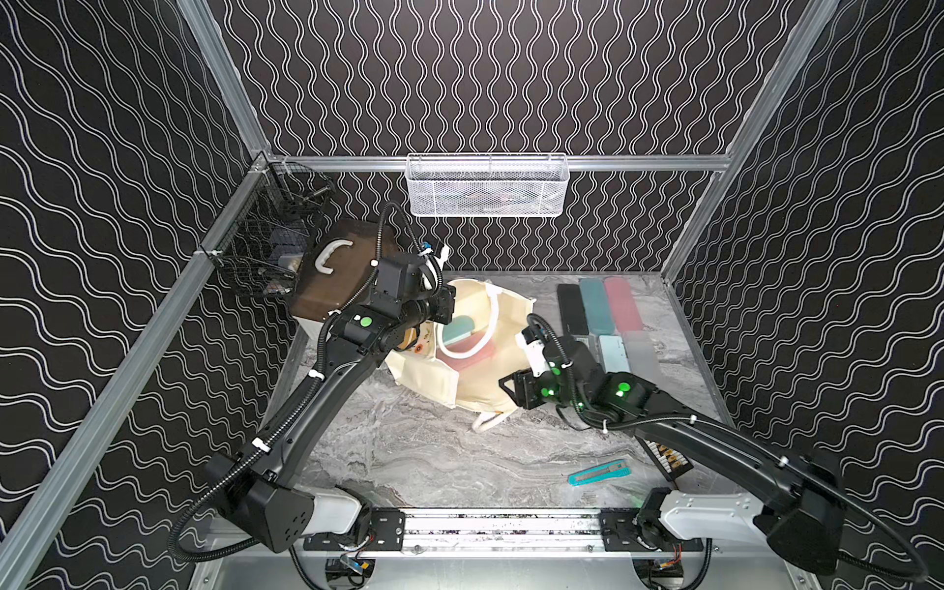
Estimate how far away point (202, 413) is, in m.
0.743
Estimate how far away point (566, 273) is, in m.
1.259
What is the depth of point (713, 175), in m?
0.989
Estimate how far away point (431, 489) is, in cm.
81.6
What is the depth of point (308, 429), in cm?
43.4
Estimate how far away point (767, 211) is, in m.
0.841
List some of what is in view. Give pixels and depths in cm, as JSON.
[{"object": "teal translucent pencil case", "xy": [599, 311], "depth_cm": 110.8}, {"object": "pink pencil case", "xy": [627, 316], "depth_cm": 112.0}, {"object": "teal utility knife", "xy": [607, 470], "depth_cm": 83.1}, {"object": "aluminium base rail", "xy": [442, 528], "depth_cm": 77.2}, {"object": "black wire basket", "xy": [265, 248], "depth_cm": 94.4}, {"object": "white wire mesh basket", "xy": [434, 184], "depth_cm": 86.4}]
